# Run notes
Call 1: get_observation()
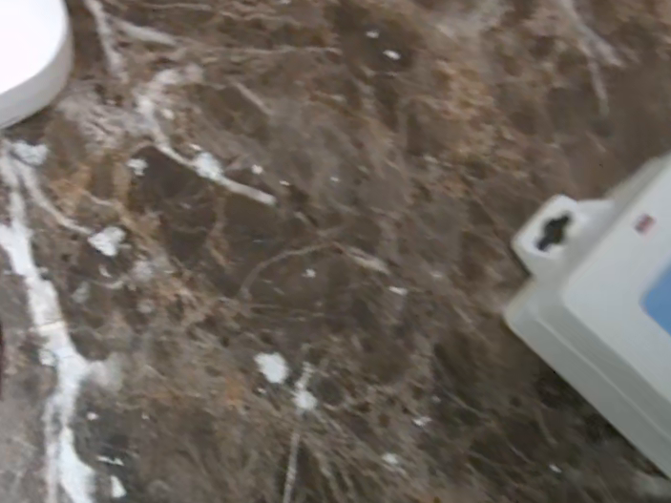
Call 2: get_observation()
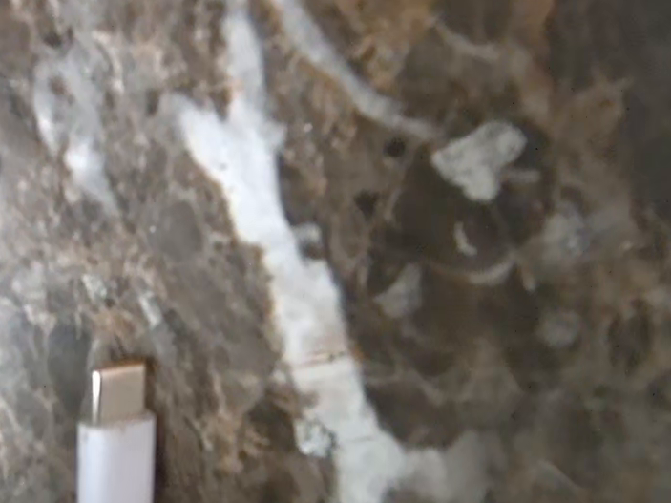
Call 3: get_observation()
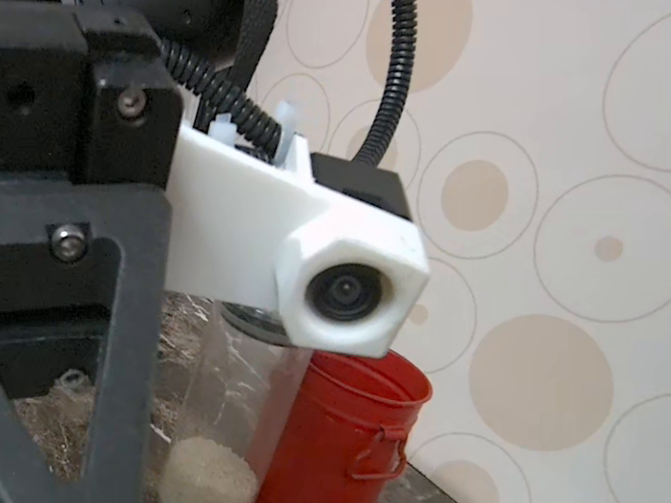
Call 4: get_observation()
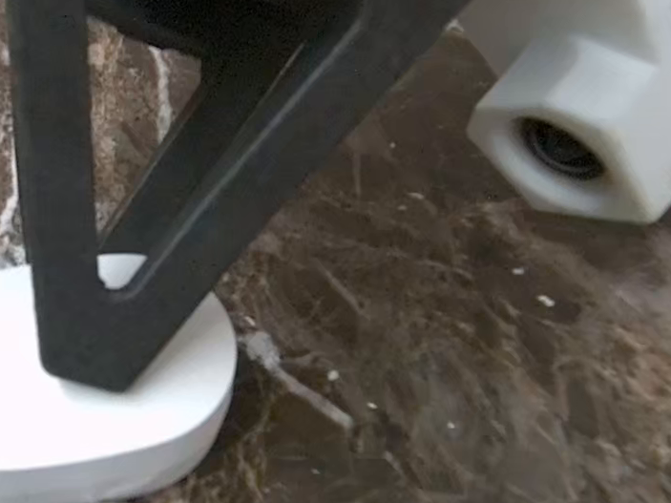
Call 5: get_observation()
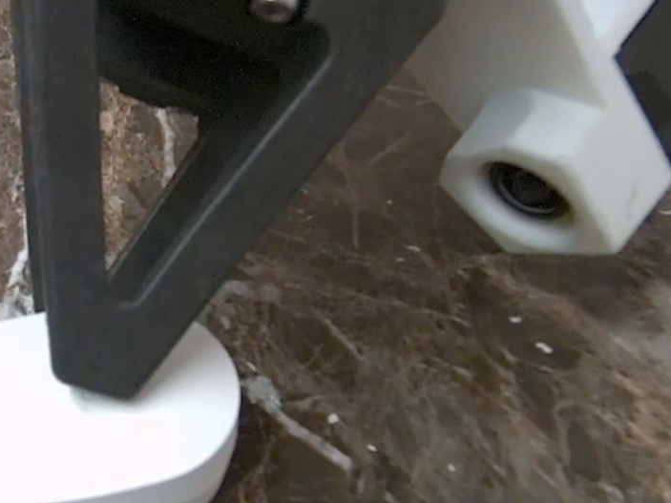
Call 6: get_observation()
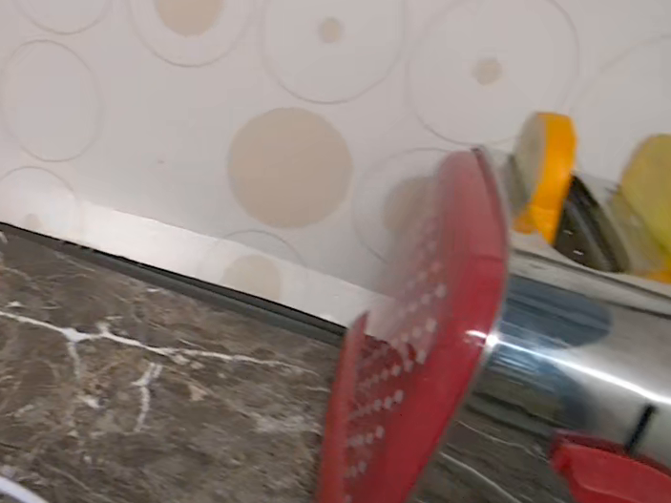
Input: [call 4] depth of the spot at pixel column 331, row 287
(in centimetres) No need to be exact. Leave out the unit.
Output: 16
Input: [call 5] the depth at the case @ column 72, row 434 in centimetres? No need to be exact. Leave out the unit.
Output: 10
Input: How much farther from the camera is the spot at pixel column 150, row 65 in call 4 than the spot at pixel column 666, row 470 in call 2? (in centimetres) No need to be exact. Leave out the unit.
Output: 10
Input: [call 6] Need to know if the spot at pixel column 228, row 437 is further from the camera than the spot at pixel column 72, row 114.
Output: No
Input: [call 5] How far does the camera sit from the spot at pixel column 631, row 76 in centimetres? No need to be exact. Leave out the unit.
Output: 16
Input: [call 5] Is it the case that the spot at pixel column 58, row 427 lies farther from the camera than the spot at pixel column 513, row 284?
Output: No
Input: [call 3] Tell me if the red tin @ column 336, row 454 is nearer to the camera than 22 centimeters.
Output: No
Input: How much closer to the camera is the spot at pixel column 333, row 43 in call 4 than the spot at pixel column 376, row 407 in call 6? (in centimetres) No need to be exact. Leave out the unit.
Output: 28
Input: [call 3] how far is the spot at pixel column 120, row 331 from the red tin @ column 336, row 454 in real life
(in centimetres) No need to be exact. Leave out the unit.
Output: 33
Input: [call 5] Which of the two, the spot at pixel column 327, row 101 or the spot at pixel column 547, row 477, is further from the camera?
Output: spot at pixel column 547, row 477
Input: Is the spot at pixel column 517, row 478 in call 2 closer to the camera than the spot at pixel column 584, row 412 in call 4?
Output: Yes
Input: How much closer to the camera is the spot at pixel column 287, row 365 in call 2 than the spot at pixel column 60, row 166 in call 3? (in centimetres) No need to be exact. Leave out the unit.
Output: 4
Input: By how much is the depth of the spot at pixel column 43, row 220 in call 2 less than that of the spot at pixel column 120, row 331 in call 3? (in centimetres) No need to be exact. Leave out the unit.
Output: 4
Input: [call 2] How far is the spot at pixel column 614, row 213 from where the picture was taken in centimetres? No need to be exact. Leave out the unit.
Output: 10
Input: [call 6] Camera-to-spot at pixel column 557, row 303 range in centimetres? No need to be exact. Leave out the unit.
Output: 33
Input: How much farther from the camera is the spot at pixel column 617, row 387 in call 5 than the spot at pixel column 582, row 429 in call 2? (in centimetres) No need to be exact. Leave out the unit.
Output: 7
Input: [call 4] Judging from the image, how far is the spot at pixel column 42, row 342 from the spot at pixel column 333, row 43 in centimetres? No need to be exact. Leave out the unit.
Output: 6
